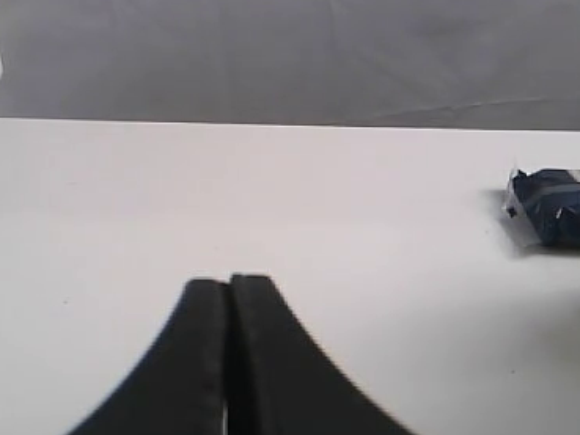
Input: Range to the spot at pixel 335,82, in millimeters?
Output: about 938 millimeters
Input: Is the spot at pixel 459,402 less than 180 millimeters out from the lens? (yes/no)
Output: no
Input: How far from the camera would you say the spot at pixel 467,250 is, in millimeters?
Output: about 511 millimeters
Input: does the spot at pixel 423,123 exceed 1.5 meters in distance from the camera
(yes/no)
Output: no
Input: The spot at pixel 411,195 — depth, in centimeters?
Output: about 57.3 centimeters
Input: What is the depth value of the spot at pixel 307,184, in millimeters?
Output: about 585 millimeters
